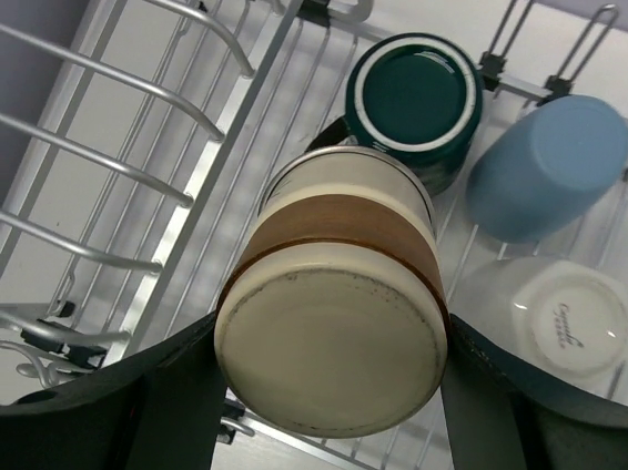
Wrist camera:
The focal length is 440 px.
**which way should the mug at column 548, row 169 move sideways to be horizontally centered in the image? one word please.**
left

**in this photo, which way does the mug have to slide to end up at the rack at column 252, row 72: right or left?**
left

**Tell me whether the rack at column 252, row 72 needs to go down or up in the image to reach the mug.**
down

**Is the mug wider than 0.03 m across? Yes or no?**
Yes

